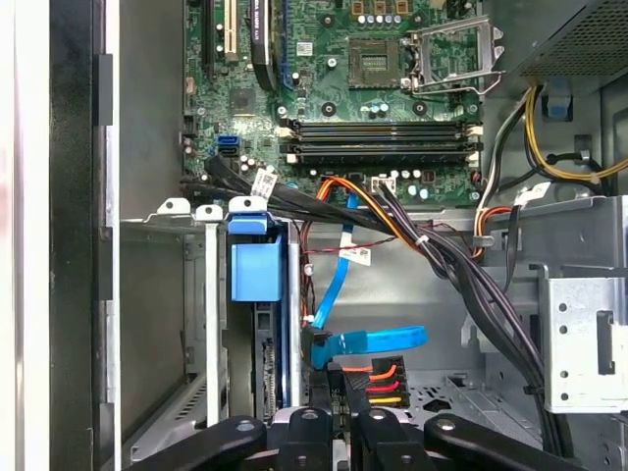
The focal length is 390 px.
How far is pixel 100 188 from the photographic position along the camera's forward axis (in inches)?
6.58

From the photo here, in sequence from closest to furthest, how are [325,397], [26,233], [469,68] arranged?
[325,397] < [469,68] < [26,233]

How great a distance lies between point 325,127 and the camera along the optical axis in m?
0.312

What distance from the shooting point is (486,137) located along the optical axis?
12.85 inches

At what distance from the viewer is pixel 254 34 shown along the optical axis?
0.252 m

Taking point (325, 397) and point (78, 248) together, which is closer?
point (325, 397)

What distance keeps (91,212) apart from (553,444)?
0.793 feet

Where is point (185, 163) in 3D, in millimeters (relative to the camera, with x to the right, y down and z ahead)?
(-103, -63, 319)

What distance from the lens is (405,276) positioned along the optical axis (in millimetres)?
335

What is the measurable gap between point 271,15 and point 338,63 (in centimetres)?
8.3

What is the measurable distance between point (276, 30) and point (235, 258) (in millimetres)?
172

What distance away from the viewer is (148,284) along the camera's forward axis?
25.4 cm

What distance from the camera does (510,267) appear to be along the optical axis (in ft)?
0.813

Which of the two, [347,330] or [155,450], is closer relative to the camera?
[155,450]

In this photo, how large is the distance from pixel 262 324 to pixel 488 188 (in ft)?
0.721

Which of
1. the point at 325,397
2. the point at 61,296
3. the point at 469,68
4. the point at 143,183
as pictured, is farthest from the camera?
the point at 469,68

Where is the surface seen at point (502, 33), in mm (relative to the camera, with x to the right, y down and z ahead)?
(144, -155, 291)

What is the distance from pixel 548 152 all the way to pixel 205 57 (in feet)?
0.971

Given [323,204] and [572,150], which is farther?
[572,150]

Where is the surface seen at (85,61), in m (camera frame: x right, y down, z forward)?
(-0.095, -0.075, 0.163)

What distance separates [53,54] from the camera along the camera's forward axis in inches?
6.39

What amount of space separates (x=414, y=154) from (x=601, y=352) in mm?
173

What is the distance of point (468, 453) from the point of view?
0.324ft
